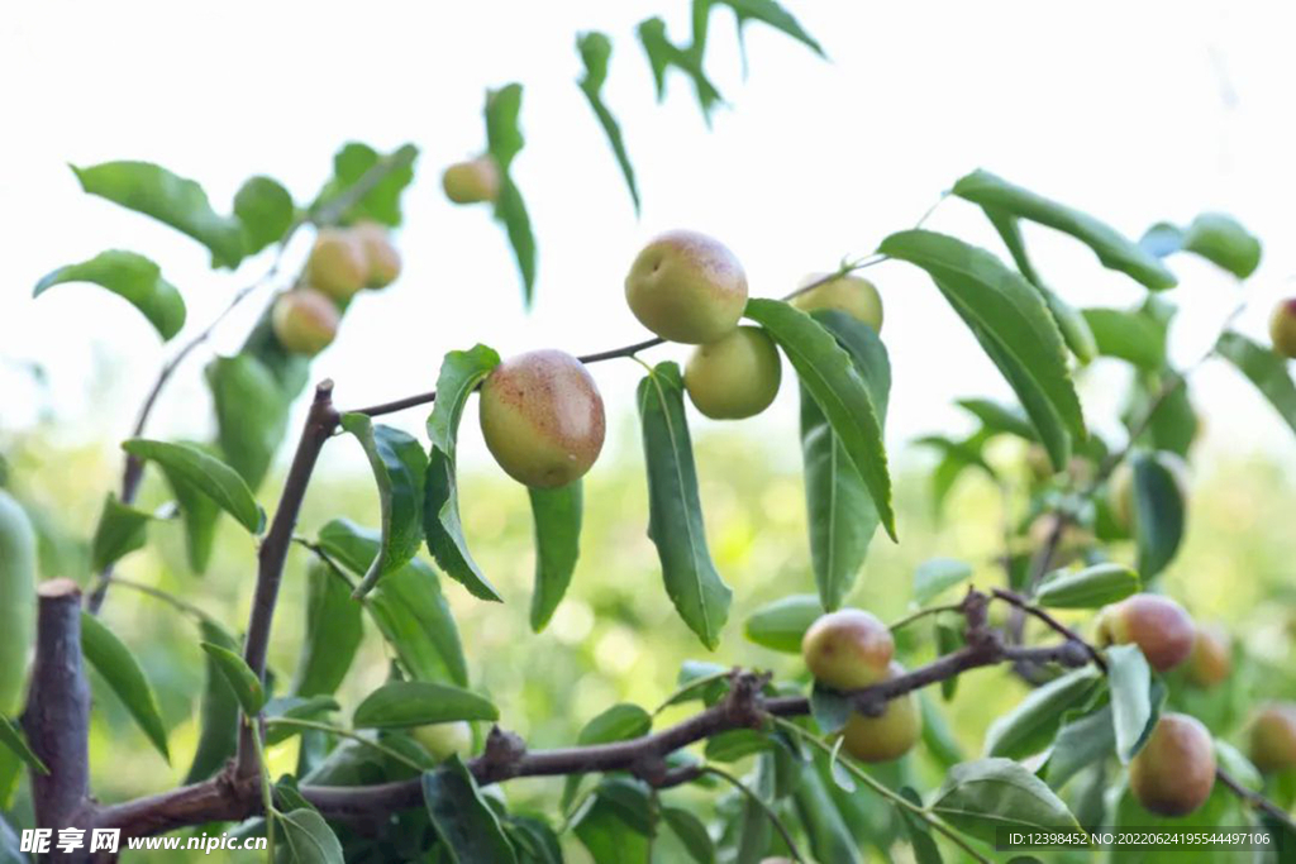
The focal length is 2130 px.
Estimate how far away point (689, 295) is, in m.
0.480
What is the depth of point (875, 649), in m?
0.545
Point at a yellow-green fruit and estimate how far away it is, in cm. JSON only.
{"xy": [542, 419], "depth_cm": 46.3}
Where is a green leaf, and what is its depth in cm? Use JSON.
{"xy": [679, 507], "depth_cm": 49.7}
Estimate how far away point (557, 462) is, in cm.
46.7
